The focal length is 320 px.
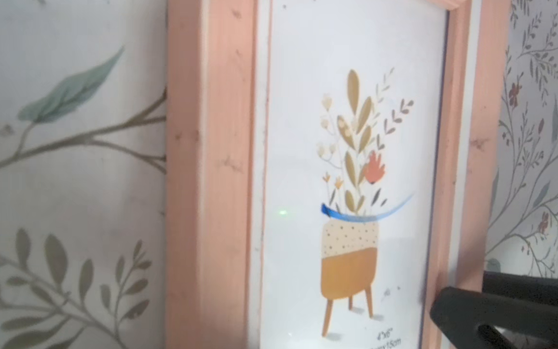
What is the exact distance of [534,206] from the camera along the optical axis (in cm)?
25.5

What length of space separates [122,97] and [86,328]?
5.7 centimetres

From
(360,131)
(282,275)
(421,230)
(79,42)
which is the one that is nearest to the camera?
(79,42)

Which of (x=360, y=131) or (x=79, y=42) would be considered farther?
(x=360, y=131)

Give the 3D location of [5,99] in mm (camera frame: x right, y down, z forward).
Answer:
(-61, -16, 64)

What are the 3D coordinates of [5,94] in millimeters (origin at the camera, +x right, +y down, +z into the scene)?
(-61, -17, 64)

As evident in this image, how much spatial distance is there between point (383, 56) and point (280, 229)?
0.073m

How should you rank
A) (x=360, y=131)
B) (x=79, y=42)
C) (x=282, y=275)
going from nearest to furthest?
(x=79, y=42) → (x=282, y=275) → (x=360, y=131)

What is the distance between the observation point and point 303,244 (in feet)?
0.358

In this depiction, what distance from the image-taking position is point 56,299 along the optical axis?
0.071m

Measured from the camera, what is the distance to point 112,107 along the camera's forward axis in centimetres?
7.8

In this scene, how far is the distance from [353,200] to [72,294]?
9.4 cm

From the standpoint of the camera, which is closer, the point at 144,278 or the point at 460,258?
the point at 144,278

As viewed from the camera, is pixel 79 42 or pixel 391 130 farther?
pixel 391 130

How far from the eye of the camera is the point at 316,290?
0.113 metres

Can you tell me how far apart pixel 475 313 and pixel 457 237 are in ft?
0.093

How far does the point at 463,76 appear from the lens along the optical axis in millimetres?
149

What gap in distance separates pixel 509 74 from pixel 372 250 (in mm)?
148

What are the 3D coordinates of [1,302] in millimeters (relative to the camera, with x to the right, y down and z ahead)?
(-65, 28, 64)

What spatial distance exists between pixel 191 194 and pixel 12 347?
5.5 centimetres

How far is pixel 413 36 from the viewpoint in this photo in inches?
5.55

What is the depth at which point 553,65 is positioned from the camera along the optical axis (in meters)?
0.249

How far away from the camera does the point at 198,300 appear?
73mm
